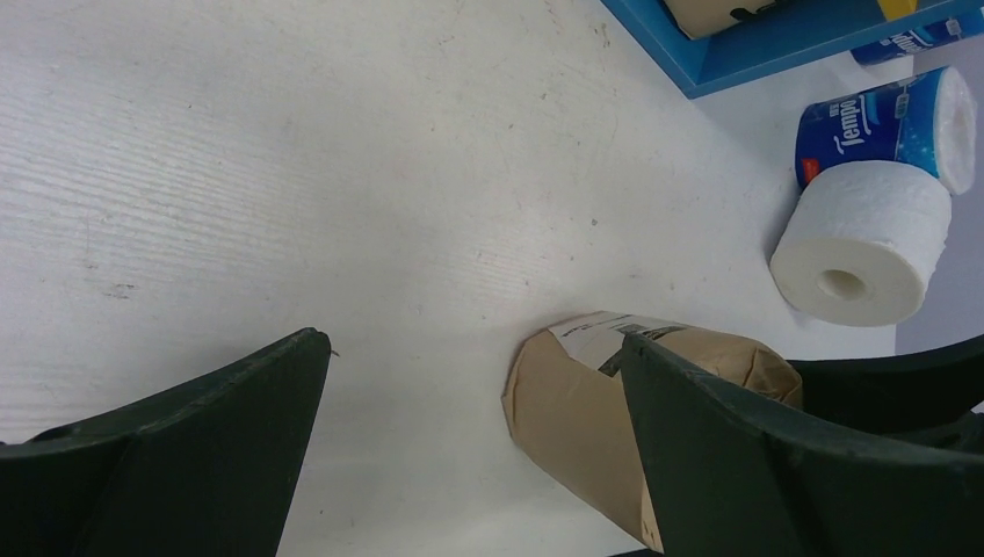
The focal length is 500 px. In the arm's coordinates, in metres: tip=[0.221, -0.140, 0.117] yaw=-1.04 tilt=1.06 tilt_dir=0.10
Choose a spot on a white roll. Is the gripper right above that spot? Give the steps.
White roll: at (862, 243)
Spot straight below the gripper: (345, 325)
Error right in the picture ≈ 0.373 m
Error up in the picture ≈ 0.057 m
Picture right, in the arm's axes = (cos(yaw), sin(yaw)) = (cos(-1.04), sin(-1.04)) = (0.506, -0.862)
Picture up, in the arm's axes = (-sin(yaw), cos(yaw)) = (0.862, 0.506)
Move = error right × picture right + error up × picture up = 0.373 × (0.506, -0.862) + 0.057 × (0.862, 0.506) = (0.238, -0.293) m
Target = tip + move = (0.221, -0.140) + (0.238, -0.293) = (0.459, -0.433) m
Length of the move = √(0.238² + (-0.293)²) = 0.377 m
Lined up (within 0.02 m)? 0.377 ≥ 0.02, so no
